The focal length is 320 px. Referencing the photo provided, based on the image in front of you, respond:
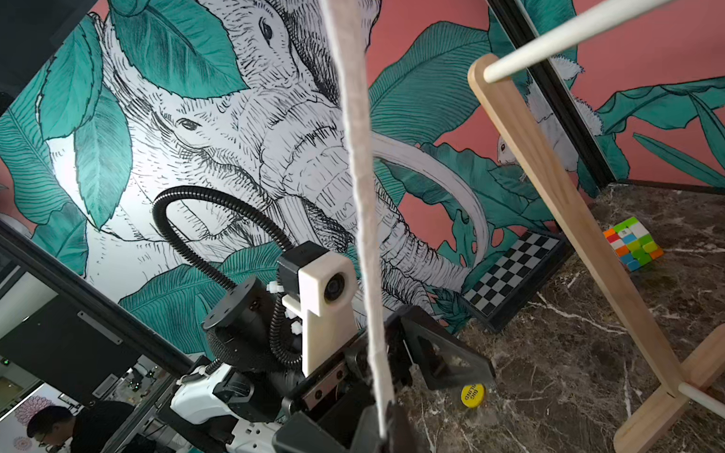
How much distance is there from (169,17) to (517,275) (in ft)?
2.730

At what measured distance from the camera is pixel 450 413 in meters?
0.603

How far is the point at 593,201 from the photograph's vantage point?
71.9 centimetres

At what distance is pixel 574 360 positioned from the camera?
1.644 ft

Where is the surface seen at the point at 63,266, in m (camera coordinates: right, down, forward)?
(-0.613, 0.078, 0.680)

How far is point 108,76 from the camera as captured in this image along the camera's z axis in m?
0.614

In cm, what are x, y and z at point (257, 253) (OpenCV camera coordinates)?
(-23.2, 5.7, 71.4)

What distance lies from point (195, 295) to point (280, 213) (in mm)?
259

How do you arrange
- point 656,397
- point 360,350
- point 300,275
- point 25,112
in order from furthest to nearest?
1. point 25,112
2. point 656,397
3. point 360,350
4. point 300,275

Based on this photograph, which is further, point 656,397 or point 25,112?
point 25,112

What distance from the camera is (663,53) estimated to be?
1.587ft

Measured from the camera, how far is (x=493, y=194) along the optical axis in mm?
750

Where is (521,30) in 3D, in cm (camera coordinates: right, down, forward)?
(33.5, -38.2, 65.9)

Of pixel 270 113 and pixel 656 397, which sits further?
pixel 270 113

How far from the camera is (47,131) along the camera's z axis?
2.048 ft

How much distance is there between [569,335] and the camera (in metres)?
0.535

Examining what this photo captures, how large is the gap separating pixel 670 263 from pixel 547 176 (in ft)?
1.343

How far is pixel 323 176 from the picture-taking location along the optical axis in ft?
2.273

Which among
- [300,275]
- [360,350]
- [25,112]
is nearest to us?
[300,275]

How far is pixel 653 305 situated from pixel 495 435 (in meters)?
0.320

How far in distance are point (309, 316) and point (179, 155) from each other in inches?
23.02

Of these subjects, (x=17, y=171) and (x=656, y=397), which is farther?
(x=17, y=171)

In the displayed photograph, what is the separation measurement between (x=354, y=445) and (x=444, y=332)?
16.9 centimetres
